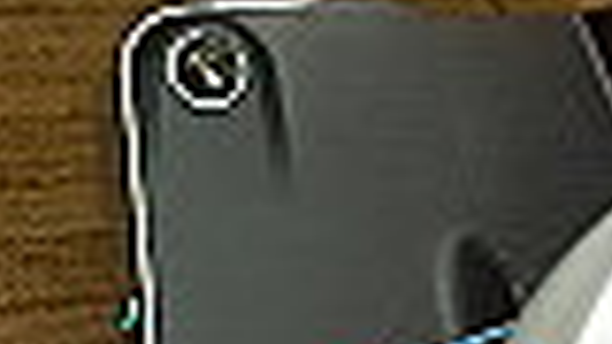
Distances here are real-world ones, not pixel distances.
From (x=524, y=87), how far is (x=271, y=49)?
230mm

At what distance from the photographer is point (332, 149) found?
0.488 m

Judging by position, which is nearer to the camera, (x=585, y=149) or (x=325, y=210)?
(x=325, y=210)

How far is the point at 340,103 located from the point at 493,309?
18.0 cm

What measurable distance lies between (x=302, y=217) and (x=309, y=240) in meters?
0.017

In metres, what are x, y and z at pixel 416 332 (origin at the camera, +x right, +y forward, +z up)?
(0.073, 0.447, -0.105)

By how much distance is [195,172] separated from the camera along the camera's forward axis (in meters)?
0.463

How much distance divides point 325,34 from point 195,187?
0.155 m

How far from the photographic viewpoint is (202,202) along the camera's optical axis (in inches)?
17.98

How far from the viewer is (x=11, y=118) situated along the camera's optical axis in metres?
0.641

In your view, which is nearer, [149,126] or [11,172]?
[149,126]

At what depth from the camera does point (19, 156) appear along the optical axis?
625mm

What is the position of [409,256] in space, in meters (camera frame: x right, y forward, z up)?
(0.070, 0.466, -0.057)

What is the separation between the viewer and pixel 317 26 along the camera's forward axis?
522 millimetres

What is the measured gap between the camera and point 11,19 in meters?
0.676

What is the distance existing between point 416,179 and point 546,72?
20.1 centimetres

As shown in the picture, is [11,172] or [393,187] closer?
[393,187]

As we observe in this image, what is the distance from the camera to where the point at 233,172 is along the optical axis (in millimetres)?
468

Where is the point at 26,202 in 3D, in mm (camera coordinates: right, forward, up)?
(-239, 610, -27)

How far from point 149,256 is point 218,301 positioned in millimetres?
52

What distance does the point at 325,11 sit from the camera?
0.529m
